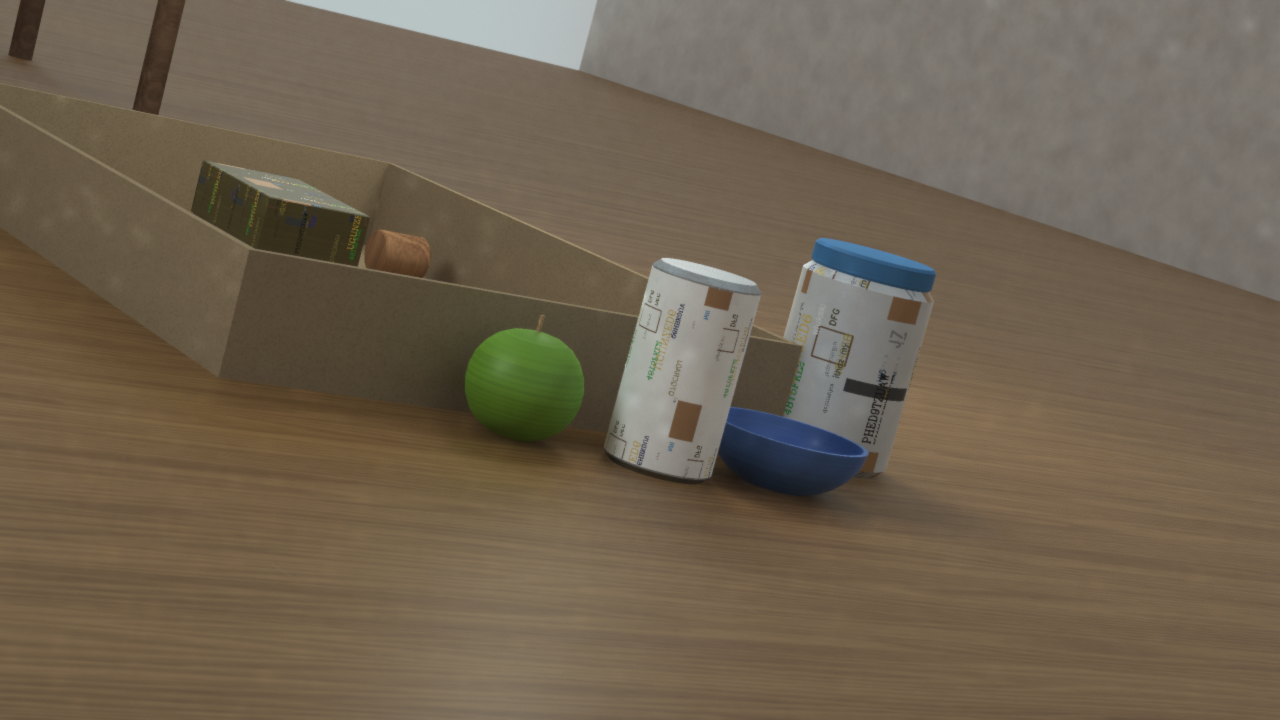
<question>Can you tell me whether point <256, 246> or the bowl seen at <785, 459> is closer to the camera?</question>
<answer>the bowl seen at <785, 459></answer>
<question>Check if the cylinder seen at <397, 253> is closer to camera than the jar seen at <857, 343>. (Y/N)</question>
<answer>N</answer>
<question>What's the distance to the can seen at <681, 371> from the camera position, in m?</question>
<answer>1.44 m</answer>
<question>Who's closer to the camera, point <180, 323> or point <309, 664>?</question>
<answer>point <309, 664></answer>
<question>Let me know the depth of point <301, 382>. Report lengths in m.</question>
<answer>1.44 m</answer>
